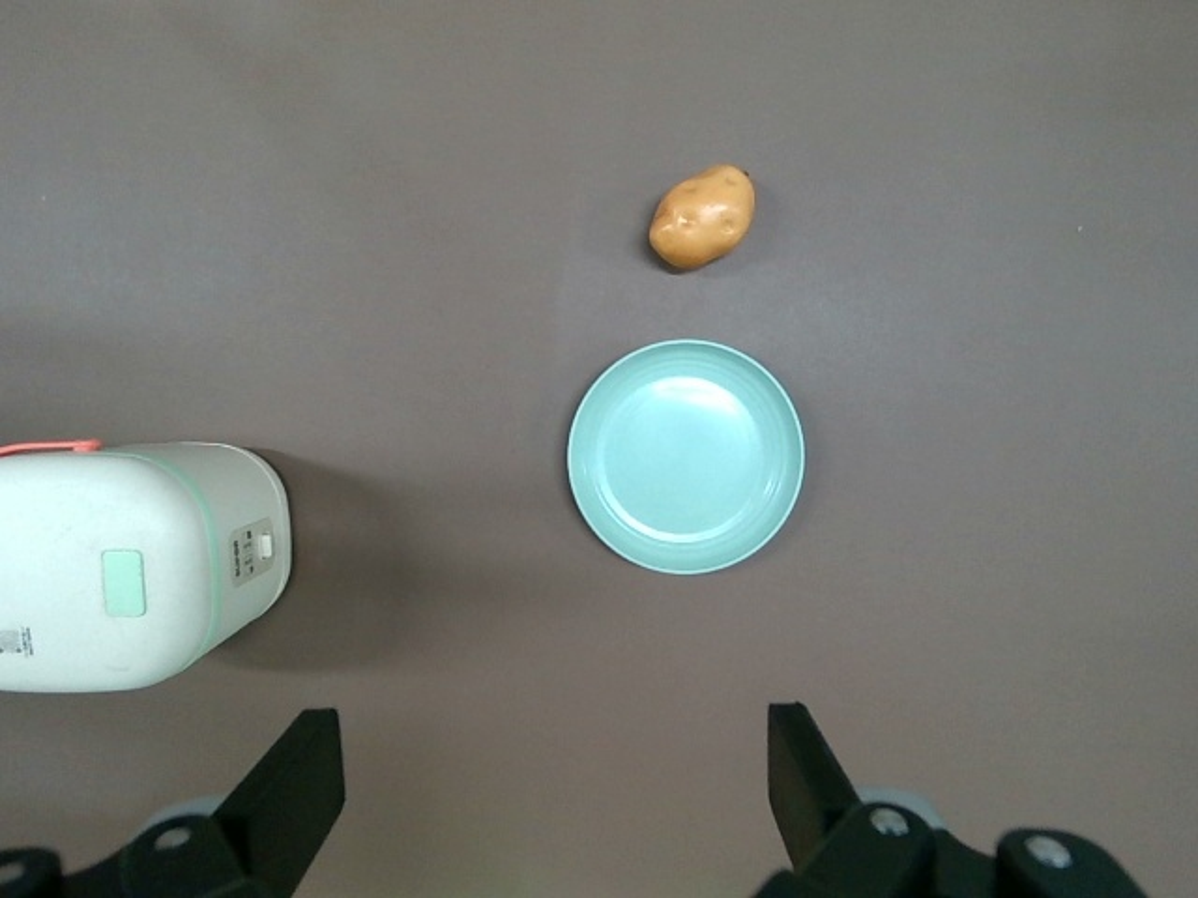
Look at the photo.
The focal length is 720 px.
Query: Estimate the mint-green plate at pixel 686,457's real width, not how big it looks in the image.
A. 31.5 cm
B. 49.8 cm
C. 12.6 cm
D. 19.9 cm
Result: D.
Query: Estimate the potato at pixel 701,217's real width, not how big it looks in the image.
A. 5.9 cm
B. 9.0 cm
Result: B.
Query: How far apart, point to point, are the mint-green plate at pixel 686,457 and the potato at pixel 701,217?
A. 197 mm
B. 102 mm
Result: A.
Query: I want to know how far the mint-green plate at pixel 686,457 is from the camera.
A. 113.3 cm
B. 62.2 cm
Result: B.
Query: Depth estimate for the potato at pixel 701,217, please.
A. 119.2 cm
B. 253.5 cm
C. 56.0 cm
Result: C.
